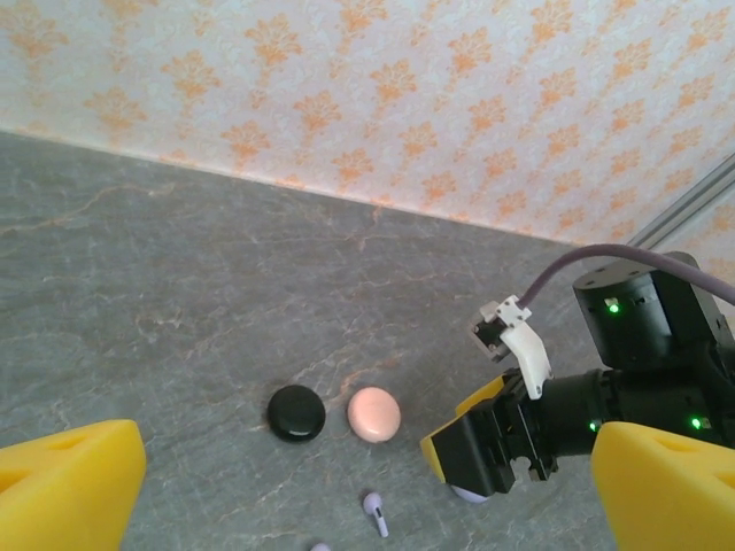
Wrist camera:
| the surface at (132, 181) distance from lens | 48.0 cm |
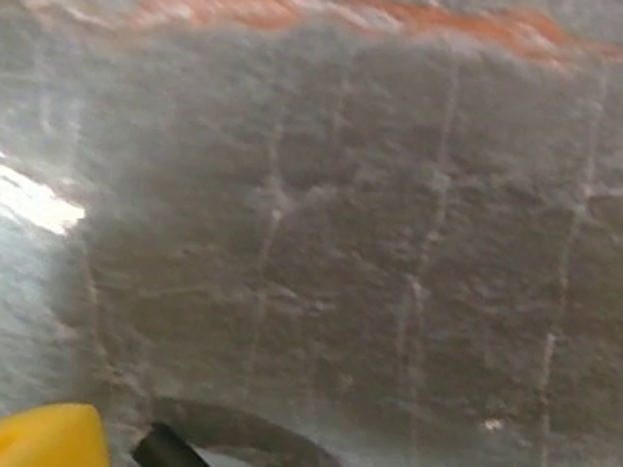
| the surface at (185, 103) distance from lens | 9.5 cm |
